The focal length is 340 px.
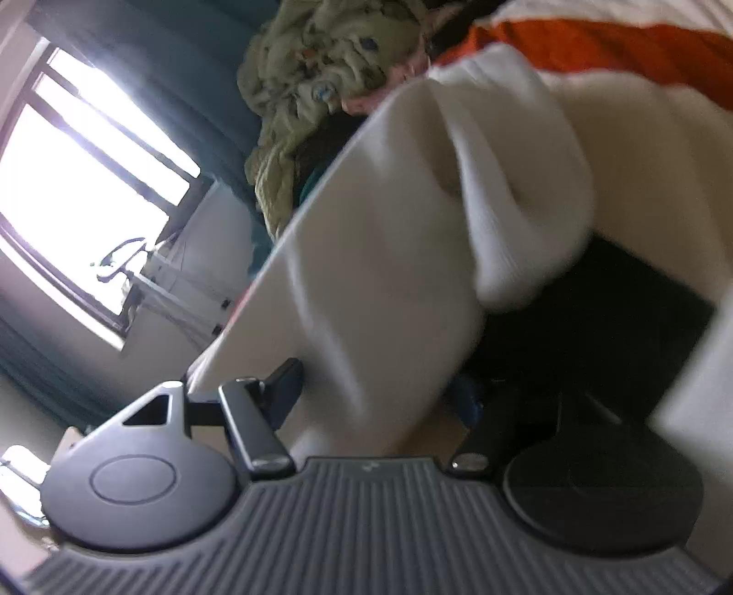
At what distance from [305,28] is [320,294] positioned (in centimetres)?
109.6

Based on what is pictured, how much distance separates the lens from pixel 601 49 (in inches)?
6.51

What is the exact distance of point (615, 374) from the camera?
0.092 meters

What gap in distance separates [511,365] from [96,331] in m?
1.930

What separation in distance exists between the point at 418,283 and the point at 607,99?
16.7cm

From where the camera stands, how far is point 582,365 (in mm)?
105

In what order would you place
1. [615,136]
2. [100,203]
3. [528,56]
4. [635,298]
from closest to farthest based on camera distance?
[635,298], [615,136], [528,56], [100,203]

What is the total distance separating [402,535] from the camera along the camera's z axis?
3.9 cm

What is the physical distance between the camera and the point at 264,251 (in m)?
1.247

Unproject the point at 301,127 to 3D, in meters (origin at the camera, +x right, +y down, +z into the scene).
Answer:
(-0.231, -0.497, 1.021)

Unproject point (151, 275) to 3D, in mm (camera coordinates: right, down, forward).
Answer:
(-939, -21, 1241)

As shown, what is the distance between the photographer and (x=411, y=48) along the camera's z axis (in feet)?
2.775

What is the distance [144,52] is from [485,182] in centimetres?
158.8

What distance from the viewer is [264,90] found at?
108.2 cm

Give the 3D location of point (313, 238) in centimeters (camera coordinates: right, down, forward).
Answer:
(-2.4, -1.7, 13.7)

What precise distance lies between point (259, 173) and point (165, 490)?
1151 mm

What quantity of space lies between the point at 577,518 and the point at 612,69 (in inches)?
9.81

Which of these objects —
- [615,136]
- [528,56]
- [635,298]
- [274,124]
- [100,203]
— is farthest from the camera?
[100,203]

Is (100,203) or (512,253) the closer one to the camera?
(512,253)

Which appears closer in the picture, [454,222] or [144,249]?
[454,222]

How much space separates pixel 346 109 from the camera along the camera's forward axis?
36.51 inches

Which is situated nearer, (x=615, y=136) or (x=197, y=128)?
(x=615, y=136)

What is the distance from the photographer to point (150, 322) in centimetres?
140.7
